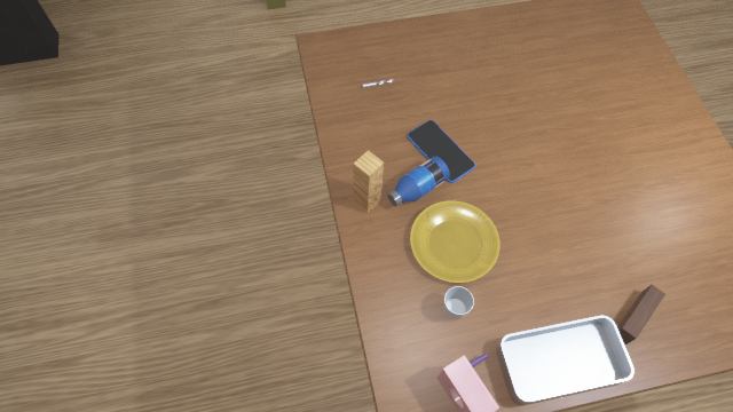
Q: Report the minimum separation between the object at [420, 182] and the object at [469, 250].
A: 0.023 m.
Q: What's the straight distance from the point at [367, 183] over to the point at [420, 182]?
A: 0.128 m.
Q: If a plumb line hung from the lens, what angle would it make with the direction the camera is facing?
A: 28°.
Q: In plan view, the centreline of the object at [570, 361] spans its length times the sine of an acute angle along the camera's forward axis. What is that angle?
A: 12°.
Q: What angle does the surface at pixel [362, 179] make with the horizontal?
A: 89°.
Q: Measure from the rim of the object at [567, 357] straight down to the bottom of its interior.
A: 0.037 m.
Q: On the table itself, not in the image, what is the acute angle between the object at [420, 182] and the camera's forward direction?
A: 51°.
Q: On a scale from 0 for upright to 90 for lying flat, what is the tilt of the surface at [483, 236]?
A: 70°.
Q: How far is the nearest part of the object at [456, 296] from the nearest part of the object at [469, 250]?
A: 0.024 m.
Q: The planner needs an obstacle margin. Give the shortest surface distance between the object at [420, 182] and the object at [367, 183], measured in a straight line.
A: 0.013 m.
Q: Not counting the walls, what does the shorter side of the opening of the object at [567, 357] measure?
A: 0.105 m.
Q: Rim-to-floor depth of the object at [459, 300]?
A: 0.048 m.
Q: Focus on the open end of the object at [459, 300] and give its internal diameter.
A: 0.049 m.
